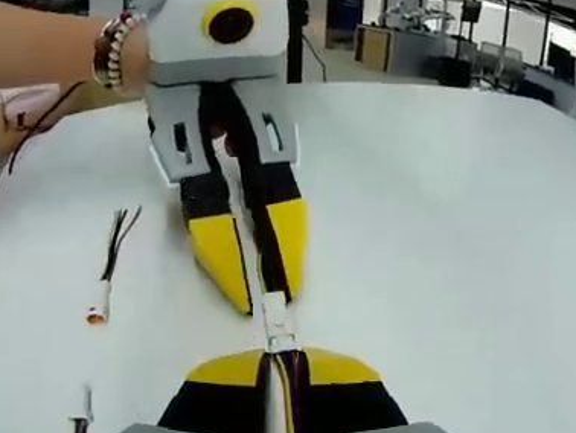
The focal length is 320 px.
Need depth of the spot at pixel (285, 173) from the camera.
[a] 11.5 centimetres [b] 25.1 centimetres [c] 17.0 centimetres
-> c
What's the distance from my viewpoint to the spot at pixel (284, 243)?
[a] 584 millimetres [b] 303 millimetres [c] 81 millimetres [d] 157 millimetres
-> d
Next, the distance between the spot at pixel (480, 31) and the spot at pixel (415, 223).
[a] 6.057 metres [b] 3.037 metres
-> a
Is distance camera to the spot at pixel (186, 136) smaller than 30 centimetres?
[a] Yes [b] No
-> a
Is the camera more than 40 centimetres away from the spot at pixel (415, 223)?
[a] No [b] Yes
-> a
